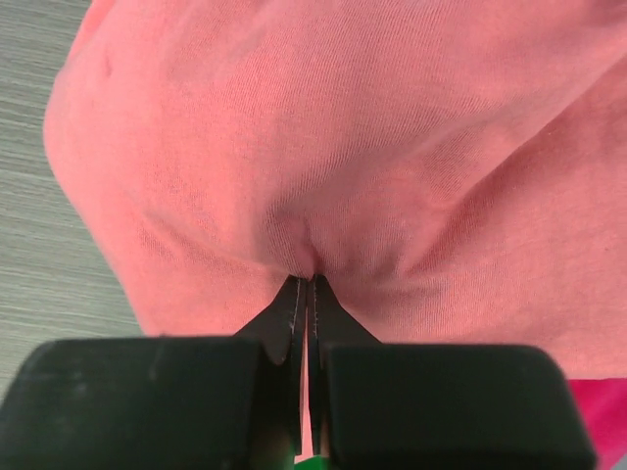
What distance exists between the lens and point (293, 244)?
0.14 metres

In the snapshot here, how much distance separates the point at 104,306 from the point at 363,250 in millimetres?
220

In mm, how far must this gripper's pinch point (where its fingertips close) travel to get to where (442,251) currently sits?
55

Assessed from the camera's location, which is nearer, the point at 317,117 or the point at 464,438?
the point at 464,438

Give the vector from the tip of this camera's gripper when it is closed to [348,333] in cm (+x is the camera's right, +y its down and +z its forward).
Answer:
(1.0, 0.4, -6.4)

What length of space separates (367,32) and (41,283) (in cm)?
28.2

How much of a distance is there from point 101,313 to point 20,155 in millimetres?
122

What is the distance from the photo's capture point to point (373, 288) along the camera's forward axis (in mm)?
158

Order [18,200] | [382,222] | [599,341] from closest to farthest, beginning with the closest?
[382,222] → [599,341] → [18,200]

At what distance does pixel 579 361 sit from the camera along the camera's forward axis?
168 mm

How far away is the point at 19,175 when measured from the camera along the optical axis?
0.850 ft

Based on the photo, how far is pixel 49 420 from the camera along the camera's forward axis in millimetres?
30

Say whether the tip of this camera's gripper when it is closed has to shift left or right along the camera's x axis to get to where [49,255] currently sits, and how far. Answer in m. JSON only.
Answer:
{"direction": "left", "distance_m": 0.185}

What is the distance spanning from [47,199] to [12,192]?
24 mm

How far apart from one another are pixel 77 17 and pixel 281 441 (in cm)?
29.2

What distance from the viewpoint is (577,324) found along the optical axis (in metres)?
0.17

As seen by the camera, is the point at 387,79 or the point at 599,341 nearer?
the point at 387,79

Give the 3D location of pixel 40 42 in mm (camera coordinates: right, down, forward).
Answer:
(-178, -125, 247)

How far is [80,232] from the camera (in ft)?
0.88

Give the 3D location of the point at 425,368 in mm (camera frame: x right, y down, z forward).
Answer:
(9, 11, 33)

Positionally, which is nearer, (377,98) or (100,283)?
(377,98)

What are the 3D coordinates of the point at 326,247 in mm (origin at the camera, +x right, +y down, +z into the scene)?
(5, 5, 148)

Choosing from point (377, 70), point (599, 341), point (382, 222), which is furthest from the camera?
point (599, 341)

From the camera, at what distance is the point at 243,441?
35 millimetres

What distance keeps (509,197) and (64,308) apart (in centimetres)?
29.6

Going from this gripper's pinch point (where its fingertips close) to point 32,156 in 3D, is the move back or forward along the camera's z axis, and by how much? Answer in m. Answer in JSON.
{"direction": "forward", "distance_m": 0.108}

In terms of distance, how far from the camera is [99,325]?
27.9cm
